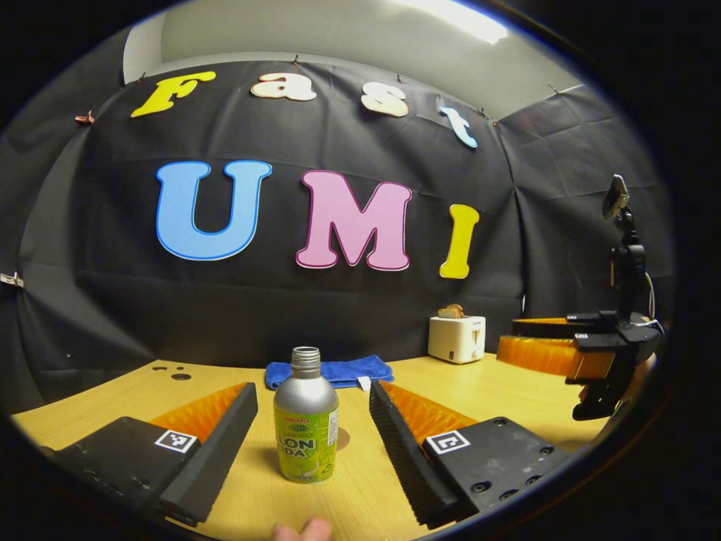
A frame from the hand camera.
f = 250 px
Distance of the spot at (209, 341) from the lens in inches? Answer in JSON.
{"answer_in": 20.9}

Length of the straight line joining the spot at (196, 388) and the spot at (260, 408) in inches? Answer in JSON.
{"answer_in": 6.9}

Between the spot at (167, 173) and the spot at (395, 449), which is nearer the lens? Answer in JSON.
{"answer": "spot at (395, 449)"}

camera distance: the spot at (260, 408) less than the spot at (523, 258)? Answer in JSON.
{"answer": true}

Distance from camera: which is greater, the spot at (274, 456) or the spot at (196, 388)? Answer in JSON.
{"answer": "spot at (196, 388)"}

